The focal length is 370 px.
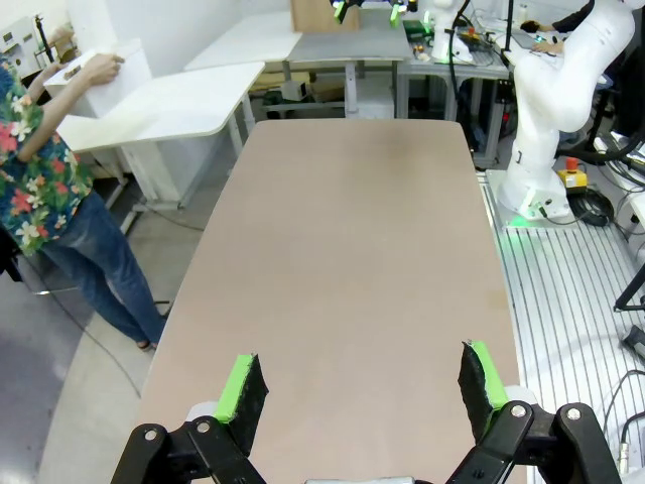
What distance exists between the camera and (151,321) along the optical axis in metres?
1.420

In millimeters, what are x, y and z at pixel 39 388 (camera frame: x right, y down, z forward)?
(-1570, 760, 1469)

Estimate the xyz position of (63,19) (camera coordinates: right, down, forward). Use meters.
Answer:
(-1.880, -1.663, 1.750)

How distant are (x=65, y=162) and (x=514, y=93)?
212.3 centimetres

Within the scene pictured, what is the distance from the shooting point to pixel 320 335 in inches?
22.95

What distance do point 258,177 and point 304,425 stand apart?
59.4cm

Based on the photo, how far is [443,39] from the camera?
1727 millimetres

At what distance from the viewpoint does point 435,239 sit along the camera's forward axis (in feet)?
2.275

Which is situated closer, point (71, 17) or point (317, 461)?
point (317, 461)

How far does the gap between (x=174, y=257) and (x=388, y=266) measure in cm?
166.4

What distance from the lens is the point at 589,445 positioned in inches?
2.51

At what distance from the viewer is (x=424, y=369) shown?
1.720 feet

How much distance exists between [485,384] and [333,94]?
91.73 inches

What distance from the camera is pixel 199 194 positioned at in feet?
7.794

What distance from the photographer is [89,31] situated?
1414mm

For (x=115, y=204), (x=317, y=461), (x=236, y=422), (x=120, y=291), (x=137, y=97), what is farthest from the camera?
(x=115, y=204)

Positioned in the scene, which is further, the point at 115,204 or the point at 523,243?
the point at 115,204

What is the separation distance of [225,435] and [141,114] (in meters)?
1.499

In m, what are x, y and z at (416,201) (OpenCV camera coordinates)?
(0.198, -0.107, 0.769)

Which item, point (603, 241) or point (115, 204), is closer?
point (603, 241)

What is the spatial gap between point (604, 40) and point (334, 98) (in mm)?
1826

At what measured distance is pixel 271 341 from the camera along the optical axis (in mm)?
584

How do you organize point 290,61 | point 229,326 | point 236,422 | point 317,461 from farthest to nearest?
point 290,61, point 229,326, point 317,461, point 236,422
